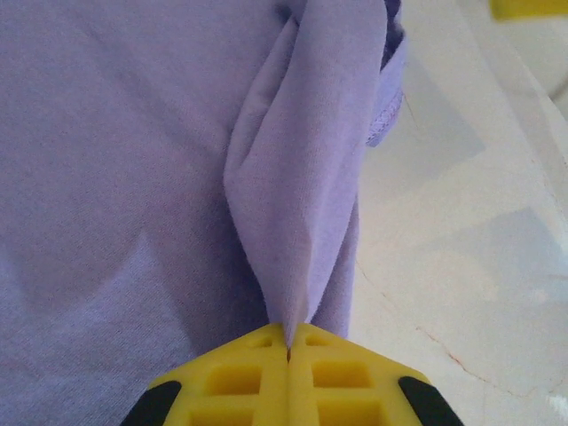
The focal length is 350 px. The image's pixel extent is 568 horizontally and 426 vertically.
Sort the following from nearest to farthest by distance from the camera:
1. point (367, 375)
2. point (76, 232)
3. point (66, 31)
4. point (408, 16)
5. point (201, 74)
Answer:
point (367, 375) → point (76, 232) → point (66, 31) → point (201, 74) → point (408, 16)

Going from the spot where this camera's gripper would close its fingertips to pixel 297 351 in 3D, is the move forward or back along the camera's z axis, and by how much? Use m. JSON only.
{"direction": "back", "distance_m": 0.019}

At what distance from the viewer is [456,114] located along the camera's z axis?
0.903 ft

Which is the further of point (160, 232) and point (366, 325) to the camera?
point (366, 325)

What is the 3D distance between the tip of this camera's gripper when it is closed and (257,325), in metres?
0.030

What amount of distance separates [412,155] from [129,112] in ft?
0.539

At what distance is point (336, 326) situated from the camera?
0.406 feet

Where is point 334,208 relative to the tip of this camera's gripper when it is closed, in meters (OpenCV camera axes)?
(0.013, -0.036, 0.009)

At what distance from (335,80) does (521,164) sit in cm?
27.9

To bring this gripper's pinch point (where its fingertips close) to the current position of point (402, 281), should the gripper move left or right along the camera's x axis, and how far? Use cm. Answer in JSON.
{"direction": "right", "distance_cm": 5.6}

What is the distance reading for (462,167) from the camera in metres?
0.248

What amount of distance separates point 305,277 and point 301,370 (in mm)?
26

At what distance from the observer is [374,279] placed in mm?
161

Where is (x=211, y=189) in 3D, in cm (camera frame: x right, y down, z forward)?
(-2.8, -0.9, 13.2)

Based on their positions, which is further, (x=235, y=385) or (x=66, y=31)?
(x=66, y=31)

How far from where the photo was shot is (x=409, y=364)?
154 millimetres

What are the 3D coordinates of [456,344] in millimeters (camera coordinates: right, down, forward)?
(87, 67, 175)

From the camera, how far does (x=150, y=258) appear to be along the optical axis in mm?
111

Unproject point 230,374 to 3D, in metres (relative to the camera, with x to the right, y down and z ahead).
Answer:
(-0.011, 0.034, 0.073)

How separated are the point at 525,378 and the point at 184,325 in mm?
198

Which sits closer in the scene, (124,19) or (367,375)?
(367,375)

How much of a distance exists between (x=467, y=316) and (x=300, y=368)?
156 mm

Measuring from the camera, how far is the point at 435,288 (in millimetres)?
182

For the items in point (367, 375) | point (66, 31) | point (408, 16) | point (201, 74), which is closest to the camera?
point (367, 375)

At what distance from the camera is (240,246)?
0.129 meters

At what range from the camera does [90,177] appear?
0.363ft
